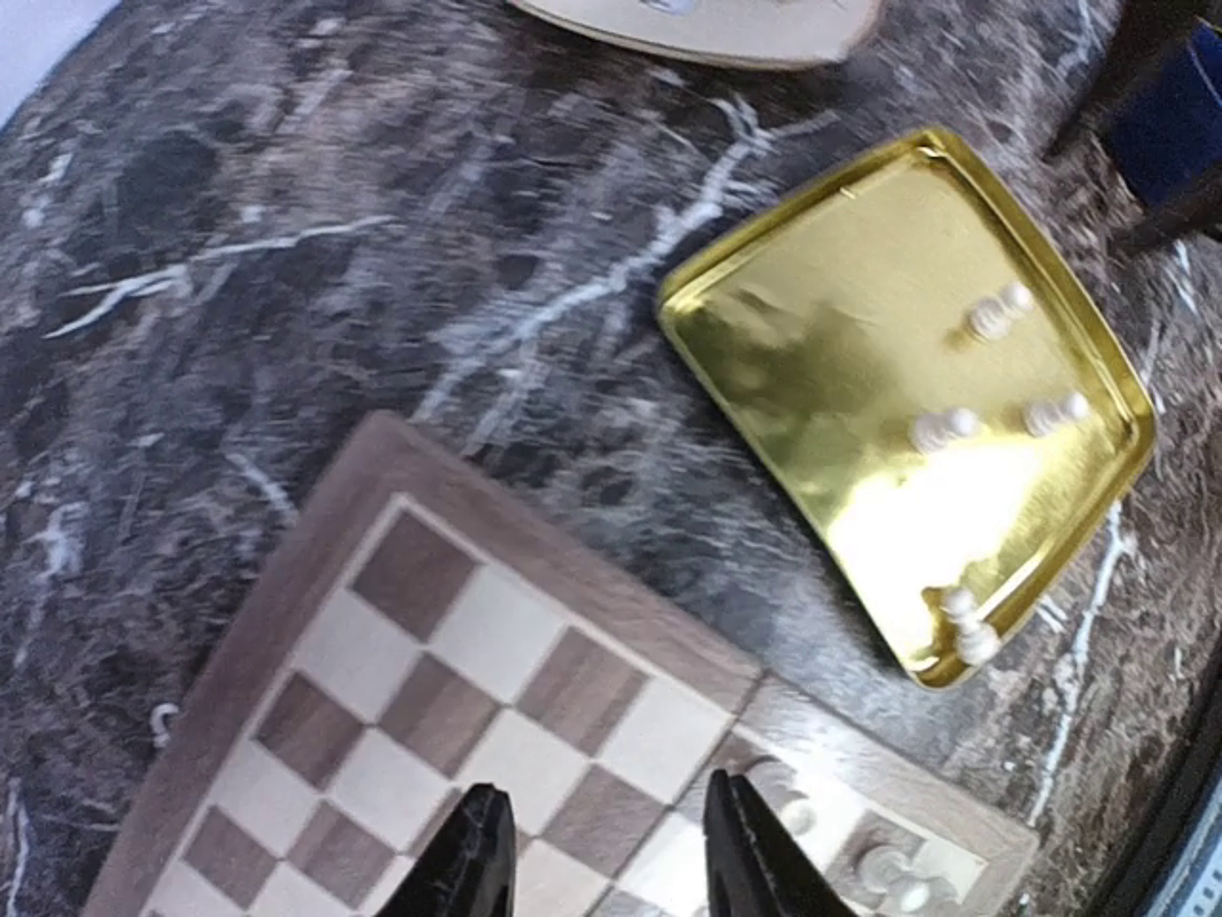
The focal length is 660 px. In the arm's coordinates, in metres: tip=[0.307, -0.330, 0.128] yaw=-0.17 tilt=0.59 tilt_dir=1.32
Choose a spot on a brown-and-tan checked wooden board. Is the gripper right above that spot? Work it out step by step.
Brown-and-tan checked wooden board: at (430, 644)
Where the gripper would land: (591, 701)
Gap right in the image ≈ -0.048 m
Gap up in the image ≈ 0.017 m
Image right, in the arm's axes = (cos(yaw), sin(yaw)) = (cos(-0.17), sin(-0.17)) = (0.986, -0.169)
Image up, in the arm's axes = (-sin(yaw), cos(yaw)) = (0.169, 0.986)
Move = gap right · image right + gap up · image up = -0.048 · (0.986, -0.169) + 0.017 · (0.169, 0.986) = (-0.044, 0.025) m
Target = tip + move = (0.307, -0.330) + (-0.044, 0.025) = (0.263, -0.305) m
Distance to move = √((-0.044)² + 0.025²) = 0.051 m
Lined up (within 0.02 m)? 0.051 ≥ 0.02, so no
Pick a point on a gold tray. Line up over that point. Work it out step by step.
Gold tray: at (821, 319)
Where the gripper would land: (591, 701)
Gap right in the image ≈ 0.087 m
Gap up in the image ≈ 0.128 m
Image right, in the arm's axes = (cos(yaw), sin(yaw)) = (cos(-0.17), sin(-0.17)) = (0.986, -0.169)
Image up, in the arm's axes = (-sin(yaw), cos(yaw)) = (0.169, 0.986)
Move = gap right · image right + gap up · image up = 0.087 · (0.986, -0.169) + 0.128 · (0.169, 0.986) = (0.107, 0.112) m
Target = tip + move = (0.307, -0.330) + (0.107, 0.112) = (0.414, -0.218) m
Distance to move = √(0.107² + 0.112²) = 0.155 m
Lined up to begin with (within 0.02 m)? 0.155 ≥ 0.02, so no
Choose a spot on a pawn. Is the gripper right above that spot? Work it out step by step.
Pawn: at (1045, 419)
Where the gripper would land: (591, 701)
Gap right in the image ≈ 0.180 m
Gap up in the image ≈ 0.089 m
Image right, in the arm's axes = (cos(yaw), sin(yaw)) = (cos(-0.17), sin(-0.17)) = (0.986, -0.169)
Image up, in the arm's axes = (-sin(yaw), cos(yaw)) = (0.169, 0.986)
Move = gap right · image right + gap up · image up = 0.180 · (0.986, -0.169) + 0.089 · (0.169, 0.986) = (0.193, 0.057) m
Target = tip + move = (0.307, -0.330) + (0.193, 0.057) = (0.500, -0.273) m
Distance to move = √(0.193² + 0.057²) = 0.201 m
Lined up (within 0.02 m)? 0.201 ≥ 0.02, so no
